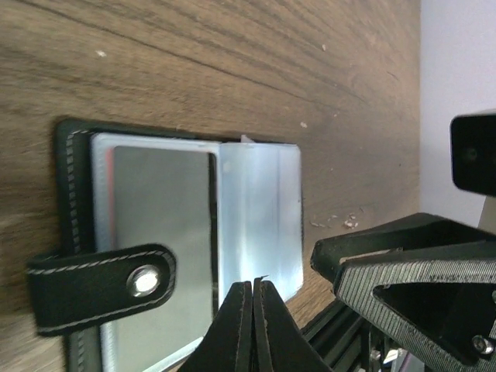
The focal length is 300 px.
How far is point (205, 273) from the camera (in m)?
0.142
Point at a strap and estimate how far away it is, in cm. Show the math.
Position in the image: (80, 292)
Endpoints: (100, 253), (106, 321)
Size in pixels = √((106 - 100)² + (321 - 253)²) = 68 px
True size ≈ 2.0 cm
Depth = focal length × true size / size in pixels = 300 × 2.0 / 68 = 8.8 cm
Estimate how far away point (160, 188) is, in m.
0.122
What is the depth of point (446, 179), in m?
0.615
